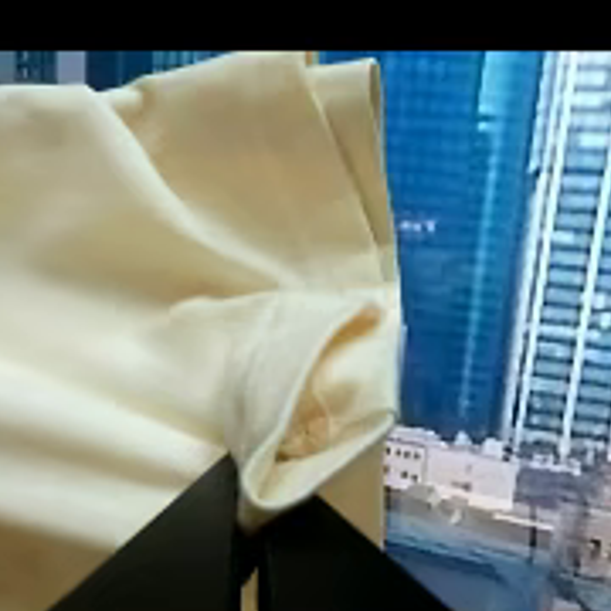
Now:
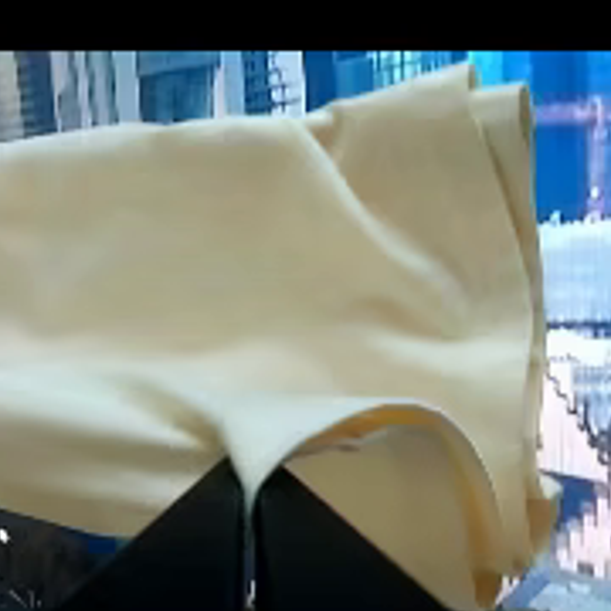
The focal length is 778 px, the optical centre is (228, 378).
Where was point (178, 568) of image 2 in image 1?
on the gripper
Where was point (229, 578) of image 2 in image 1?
on the gripper
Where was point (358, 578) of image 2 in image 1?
on the gripper
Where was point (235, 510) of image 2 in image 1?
on the gripper
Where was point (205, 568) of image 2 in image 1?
on the gripper
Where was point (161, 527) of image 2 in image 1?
on the gripper
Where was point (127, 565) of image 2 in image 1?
on the gripper
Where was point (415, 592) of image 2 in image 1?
on the gripper
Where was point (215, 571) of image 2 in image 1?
on the gripper
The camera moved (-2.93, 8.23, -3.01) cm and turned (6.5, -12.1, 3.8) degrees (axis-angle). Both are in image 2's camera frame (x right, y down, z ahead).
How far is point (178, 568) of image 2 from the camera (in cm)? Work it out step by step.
Same point in image 1: it moves with the camera, so can't triangulate
Depth by eye ≈ 11.2 cm
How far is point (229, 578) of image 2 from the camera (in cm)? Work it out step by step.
Same point in image 1: it moves with the camera, so can't triangulate
Depth by eye ≈ 13.1 cm
